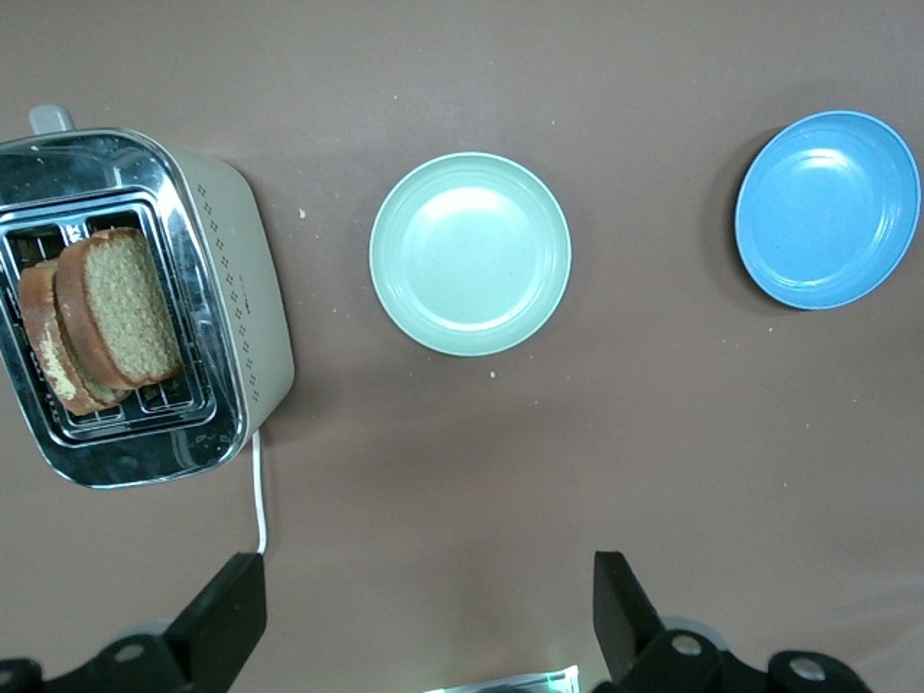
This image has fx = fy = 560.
Query: To push the toaster toward the gripper, which side of it should your hand go on, right or left, as seen from the camera? Return JSON.
Result: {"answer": "left"}
Query: Seen from the camera, to align the gripper with the toaster, should I move the gripper left or right? Return JSON.
Result: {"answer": "left"}
